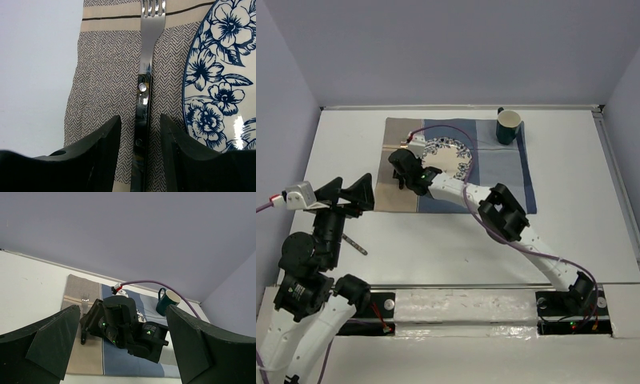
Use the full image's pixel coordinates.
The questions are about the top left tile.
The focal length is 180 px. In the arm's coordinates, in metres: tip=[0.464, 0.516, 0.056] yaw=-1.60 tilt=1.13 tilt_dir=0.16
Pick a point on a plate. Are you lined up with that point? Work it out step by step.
Plate: pixel (237, 77)
Spot straight below the gripper: (141, 119)
Error right in the image ≈ 0.075 m
Error up in the image ≈ 0.026 m
Image right, in the arm's axes = (cos(yaw), sin(yaw)) = (cos(-1.60), sin(-1.60)) = (-0.029, -1.000)
Image up, in the arm's axes = (-sin(yaw), cos(yaw)) = (1.000, -0.029)
Move = error right × image right + error up × image up = 0.075 × (-0.029, -1.000) + 0.026 × (1.000, -0.029) = (0.024, -0.076) m
Target = tip + move = (0.464, 0.516) + (0.024, -0.076) = (0.488, 0.440) m
Distance to move = √(0.024² + (-0.076)²) = 0.080 m
Lined up (within 0.02 m)? 0.080 ≥ 0.02, so no
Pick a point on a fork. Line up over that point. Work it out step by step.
Fork: pixel (145, 77)
Spot straight below the gripper: (141, 119)
Error right in the image ≈ 0.005 m
Error up in the image ≈ 0.035 m
Image right, in the arm's axes = (cos(yaw), sin(yaw)) = (cos(-1.60), sin(-1.60)) = (-0.029, -1.000)
Image up, in the arm's axes = (-sin(yaw), cos(yaw)) = (1.000, -0.029)
Move = error right × image right + error up × image up = 0.005 × (-0.029, -1.000) + 0.035 × (1.000, -0.029) = (0.035, -0.006) m
Target = tip + move = (0.464, 0.516) + (0.035, -0.006) = (0.499, 0.510) m
Distance to move = √(0.035² + (-0.006)²) = 0.036 m
Lined up before the move (within 0.02 m)? 0.036 ≥ 0.02, so no
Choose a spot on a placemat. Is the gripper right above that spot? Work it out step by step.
Placemat: pixel (104, 77)
Spot straight below the gripper: (141, 119)
Error right in the image ≈ -0.037 m
Error up in the image ≈ 0.042 m
Image right, in the arm's axes = (cos(yaw), sin(yaw)) = (cos(-1.60), sin(-1.60)) = (-0.029, -1.000)
Image up, in the arm's axes = (-sin(yaw), cos(yaw)) = (1.000, -0.029)
Move = error right × image right + error up × image up = -0.037 × (-0.029, -1.000) + 0.042 × (1.000, -0.029) = (0.043, 0.036) m
Target = tip + move = (0.464, 0.516) + (0.043, 0.036) = (0.507, 0.552) m
Distance to move = √(0.043² + 0.036²) = 0.056 m
Lined up (within 0.02 m)? 0.056 ≥ 0.02, so no
